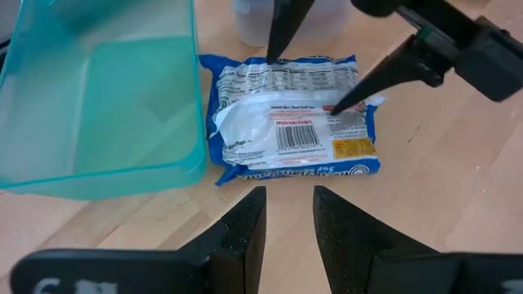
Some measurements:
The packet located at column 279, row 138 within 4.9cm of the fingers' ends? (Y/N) N
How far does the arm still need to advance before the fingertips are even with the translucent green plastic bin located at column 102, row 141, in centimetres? About 11.7cm
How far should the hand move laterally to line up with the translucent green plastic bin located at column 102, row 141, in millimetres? Left 149mm
